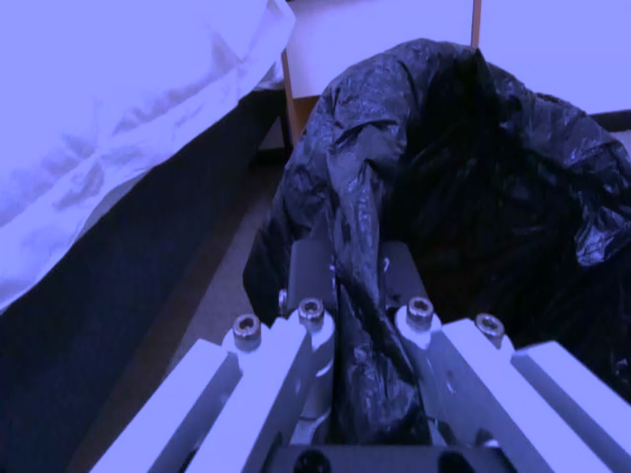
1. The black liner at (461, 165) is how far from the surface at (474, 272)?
0.054 m
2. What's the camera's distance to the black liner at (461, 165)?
0.177 m
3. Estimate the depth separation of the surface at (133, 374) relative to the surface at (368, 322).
0.527 m
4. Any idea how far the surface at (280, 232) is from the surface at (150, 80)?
0.252 m
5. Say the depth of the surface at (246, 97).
0.703 m
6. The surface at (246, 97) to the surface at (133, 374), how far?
0.484 m
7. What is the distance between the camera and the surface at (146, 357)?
0.654 m
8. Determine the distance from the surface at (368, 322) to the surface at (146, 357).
0.682 m
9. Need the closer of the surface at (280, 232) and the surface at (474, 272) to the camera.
The surface at (280, 232)
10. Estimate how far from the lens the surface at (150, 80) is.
0.319 m
